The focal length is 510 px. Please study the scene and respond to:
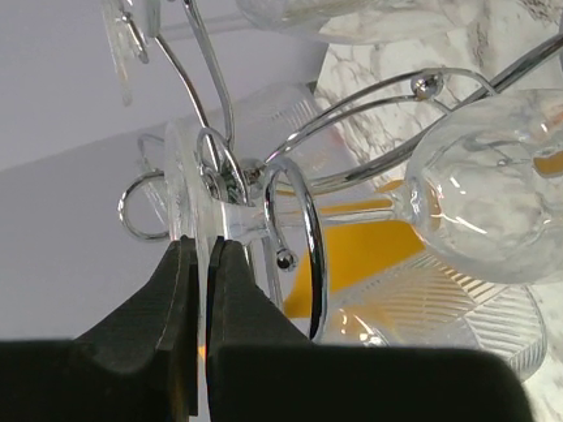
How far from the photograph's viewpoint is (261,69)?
763mm

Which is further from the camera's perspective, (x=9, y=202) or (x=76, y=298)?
(x=9, y=202)

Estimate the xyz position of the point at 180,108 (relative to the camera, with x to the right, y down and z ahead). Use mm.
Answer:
(-152, -154, 751)

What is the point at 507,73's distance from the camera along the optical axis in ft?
0.92

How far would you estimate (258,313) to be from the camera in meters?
0.09

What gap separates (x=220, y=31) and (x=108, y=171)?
0.25 metres

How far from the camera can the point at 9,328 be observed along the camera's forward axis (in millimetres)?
582

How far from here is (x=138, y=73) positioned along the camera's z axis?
65.3 centimetres

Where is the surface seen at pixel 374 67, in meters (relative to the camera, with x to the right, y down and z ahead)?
(0.116, -0.182, 0.649)

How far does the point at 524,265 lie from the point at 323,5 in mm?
121

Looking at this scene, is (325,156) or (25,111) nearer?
(25,111)

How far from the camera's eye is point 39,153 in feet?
2.25

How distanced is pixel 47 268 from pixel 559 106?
23.40 inches

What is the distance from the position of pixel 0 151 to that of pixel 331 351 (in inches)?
28.55

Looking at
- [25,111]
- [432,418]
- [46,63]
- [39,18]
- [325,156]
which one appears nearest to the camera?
[432,418]

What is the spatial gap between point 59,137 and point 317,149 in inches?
14.77

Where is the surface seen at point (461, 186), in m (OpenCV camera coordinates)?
(0.065, -0.009, 0.192)

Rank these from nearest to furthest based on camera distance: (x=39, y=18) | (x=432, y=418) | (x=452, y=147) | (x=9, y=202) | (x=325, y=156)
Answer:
(x=432, y=418) → (x=452, y=147) → (x=39, y=18) → (x=9, y=202) → (x=325, y=156)

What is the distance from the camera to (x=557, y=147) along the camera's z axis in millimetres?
200

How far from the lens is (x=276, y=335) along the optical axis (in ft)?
0.27

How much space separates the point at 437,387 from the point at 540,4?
0.47m

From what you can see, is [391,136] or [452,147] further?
[391,136]

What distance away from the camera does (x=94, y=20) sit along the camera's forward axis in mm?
551
